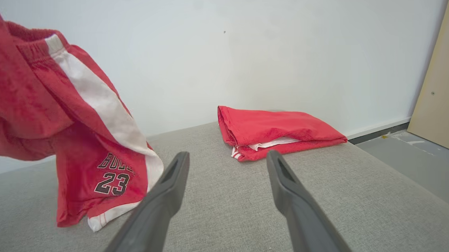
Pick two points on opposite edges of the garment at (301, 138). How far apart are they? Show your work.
True span ≈ 22.7 cm
Edge pixels: (221, 132), (345, 142)
Span in pixels = √((345 - 221)² + (142 - 132)²) = 124 px
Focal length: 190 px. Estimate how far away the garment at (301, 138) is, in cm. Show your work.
Depth = focal length · true span / span in pixels = 190 · 22.7 / 124 = 34.8 cm
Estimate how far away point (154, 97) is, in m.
0.565
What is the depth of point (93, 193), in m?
0.252
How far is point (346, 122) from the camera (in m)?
0.803
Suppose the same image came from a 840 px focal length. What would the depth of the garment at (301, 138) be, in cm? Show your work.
Depth = focal length · true span / span in pixels = 840 · 22.7 / 124 = 153.8 cm
